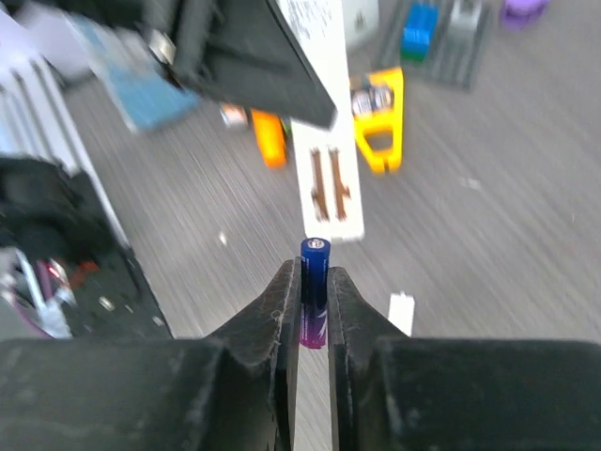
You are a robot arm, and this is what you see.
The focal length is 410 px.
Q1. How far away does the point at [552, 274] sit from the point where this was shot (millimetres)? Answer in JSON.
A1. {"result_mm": 407}

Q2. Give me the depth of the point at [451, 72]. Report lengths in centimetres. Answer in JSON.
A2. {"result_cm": 49.2}

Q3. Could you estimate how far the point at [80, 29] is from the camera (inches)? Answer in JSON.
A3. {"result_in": 16.8}

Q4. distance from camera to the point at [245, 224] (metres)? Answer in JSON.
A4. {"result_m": 0.484}

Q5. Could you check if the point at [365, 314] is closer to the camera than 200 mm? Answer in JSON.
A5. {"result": true}

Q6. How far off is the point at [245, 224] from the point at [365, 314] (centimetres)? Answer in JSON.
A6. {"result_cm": 39.7}

